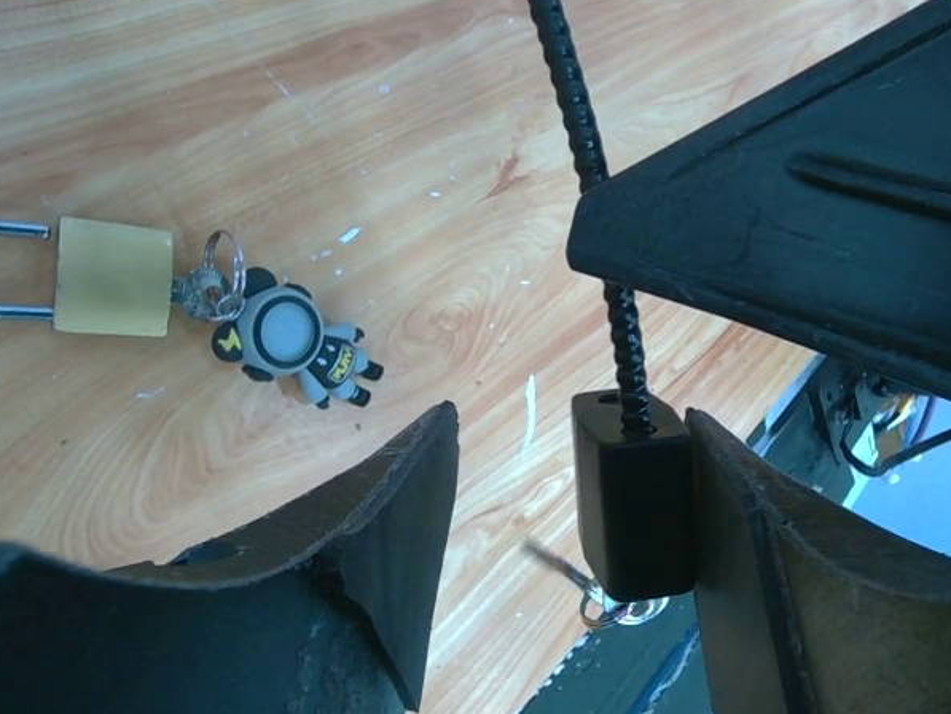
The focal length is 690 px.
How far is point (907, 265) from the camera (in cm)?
9.5
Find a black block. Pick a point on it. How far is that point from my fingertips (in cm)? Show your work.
Where the fingertips would meet: at (568, 422), depth ~ 14.9 cm
Black block: at (634, 470), depth ~ 11.6 cm
Ahead = object depth - fingertip depth = 11.6 - 14.9 = -3.3 cm
Right of the fingertips ~ 1.2 cm
Down from the fingertips ~ 0.4 cm
Distance = sqrt(ahead**2 + right**2 + down**2) = sqrt((-3.3)**2 + 1.2**2 + 0.4**2) = 3.5 cm
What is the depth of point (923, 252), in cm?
9.4
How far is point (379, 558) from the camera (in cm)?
9.1
